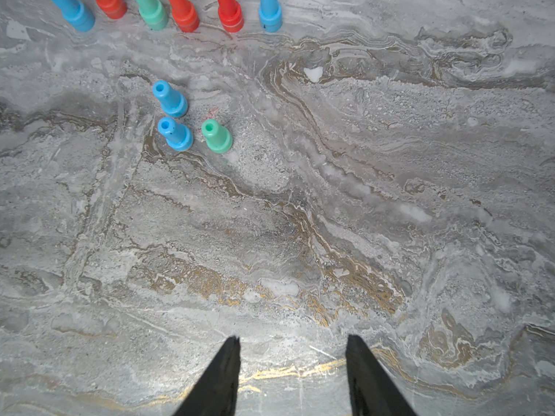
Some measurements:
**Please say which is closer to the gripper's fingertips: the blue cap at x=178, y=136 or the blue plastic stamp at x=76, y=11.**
blue cap

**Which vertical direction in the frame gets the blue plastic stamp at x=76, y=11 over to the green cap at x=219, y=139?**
down

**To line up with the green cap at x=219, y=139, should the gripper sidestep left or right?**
left

